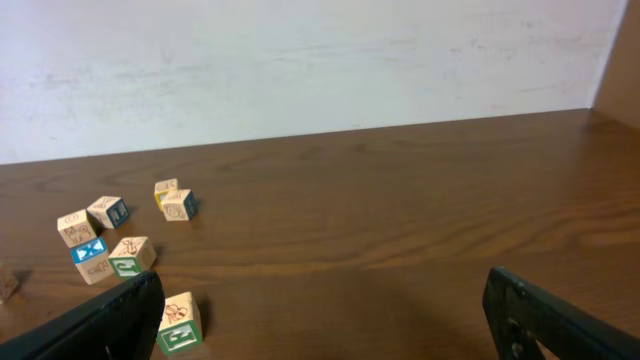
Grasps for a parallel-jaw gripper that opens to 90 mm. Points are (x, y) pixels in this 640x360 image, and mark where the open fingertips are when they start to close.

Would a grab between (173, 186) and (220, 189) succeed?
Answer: No

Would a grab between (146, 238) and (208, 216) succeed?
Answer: No

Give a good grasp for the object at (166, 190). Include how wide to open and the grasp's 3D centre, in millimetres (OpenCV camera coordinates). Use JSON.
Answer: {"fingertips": [[154, 217], [200, 197]], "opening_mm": 61, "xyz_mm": [-182, 37, 425]}

